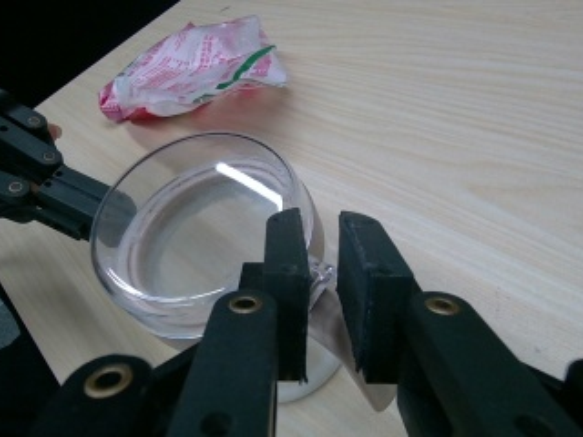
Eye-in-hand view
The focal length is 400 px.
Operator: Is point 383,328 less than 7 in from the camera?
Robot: yes
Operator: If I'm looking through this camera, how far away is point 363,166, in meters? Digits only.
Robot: 0.274
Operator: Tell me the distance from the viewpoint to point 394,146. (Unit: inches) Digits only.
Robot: 10.9
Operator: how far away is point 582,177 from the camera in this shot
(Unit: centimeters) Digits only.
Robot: 22.3
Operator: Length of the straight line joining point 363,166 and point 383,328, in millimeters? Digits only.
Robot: 207
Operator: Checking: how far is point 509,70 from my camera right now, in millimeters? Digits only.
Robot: 292
